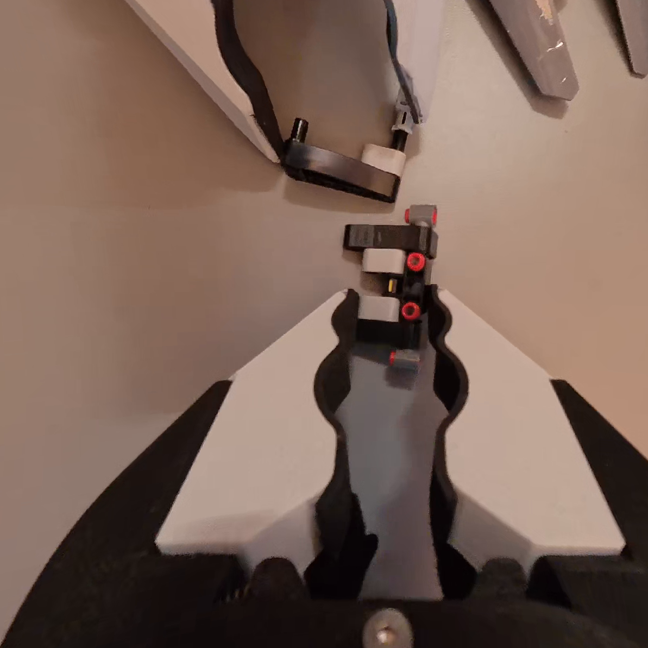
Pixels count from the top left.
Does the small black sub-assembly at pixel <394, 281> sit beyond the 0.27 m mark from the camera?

no

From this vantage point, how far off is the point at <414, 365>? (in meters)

around 0.139 m

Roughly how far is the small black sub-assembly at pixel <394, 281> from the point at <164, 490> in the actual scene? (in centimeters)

around 9.4 cm

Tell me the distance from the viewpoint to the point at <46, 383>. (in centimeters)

around 17.4 cm

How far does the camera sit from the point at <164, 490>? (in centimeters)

around 7.4 cm

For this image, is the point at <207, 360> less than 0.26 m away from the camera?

yes

